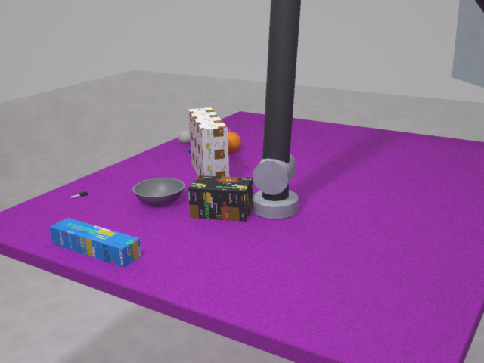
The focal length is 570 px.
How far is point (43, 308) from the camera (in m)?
2.317
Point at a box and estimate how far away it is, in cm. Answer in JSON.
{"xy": [96, 242], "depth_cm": 104.2}
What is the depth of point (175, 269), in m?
1.013
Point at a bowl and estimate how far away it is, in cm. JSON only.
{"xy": [159, 190], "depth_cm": 133.1}
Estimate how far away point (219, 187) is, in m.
1.190
